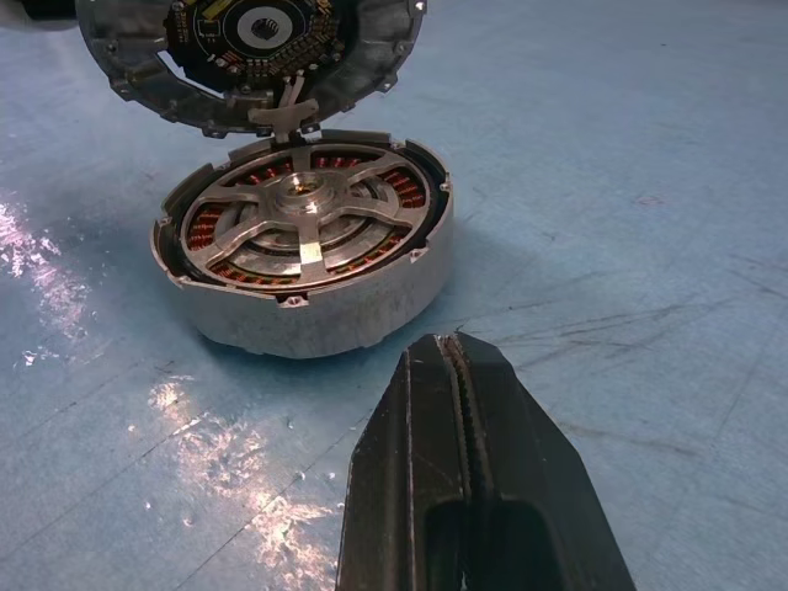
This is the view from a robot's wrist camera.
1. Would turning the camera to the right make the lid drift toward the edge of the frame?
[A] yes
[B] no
[A] yes
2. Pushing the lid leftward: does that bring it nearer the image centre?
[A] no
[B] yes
[A] no
